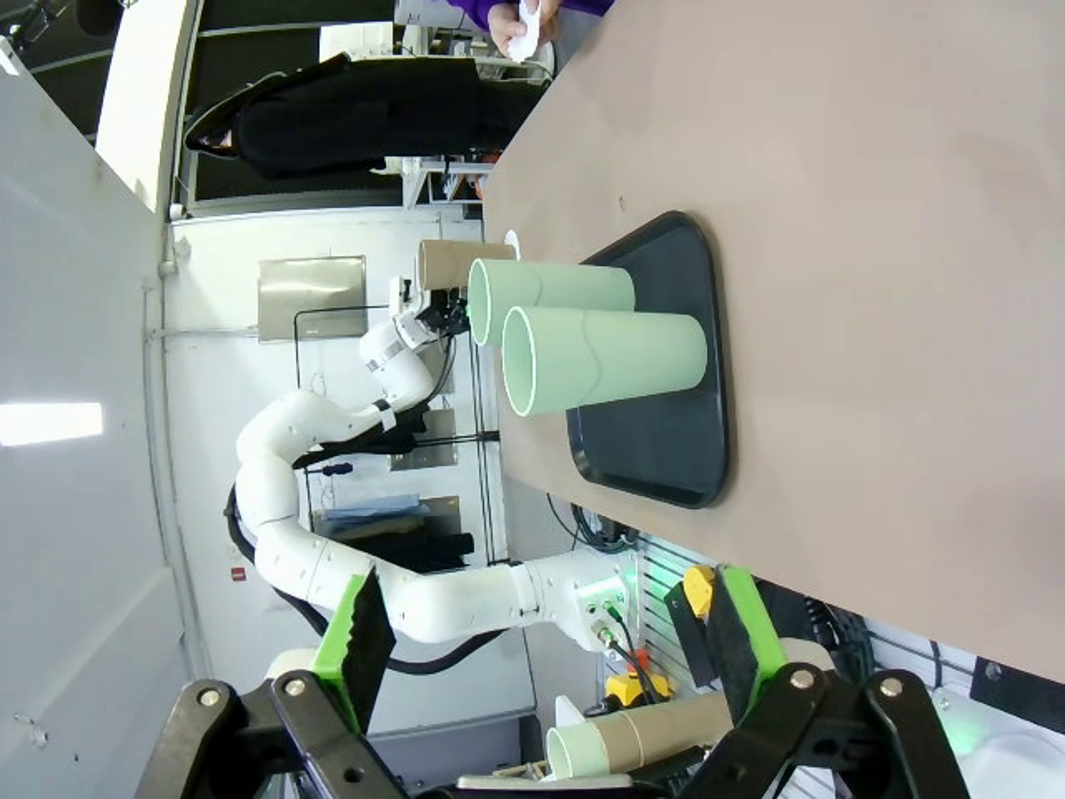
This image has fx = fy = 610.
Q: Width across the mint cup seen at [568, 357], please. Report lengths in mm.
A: approximately 71mm
